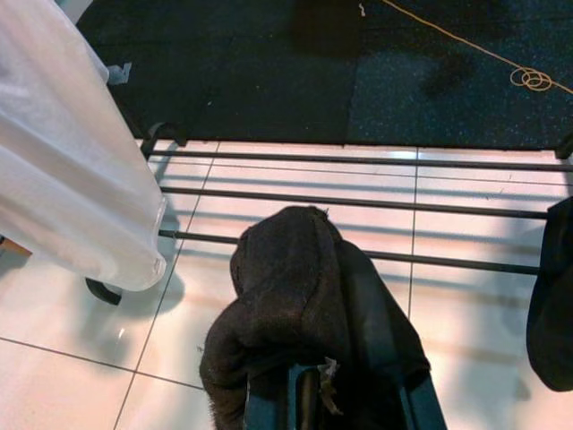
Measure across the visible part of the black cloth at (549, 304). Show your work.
Actual size ≈ 29.3 cm
Opposite edges: (549, 209), (549, 388)
Apparent size = 388 − 209 = 179 px
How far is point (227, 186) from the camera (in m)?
0.929
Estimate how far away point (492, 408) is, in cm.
57.8
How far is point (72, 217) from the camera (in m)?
0.498
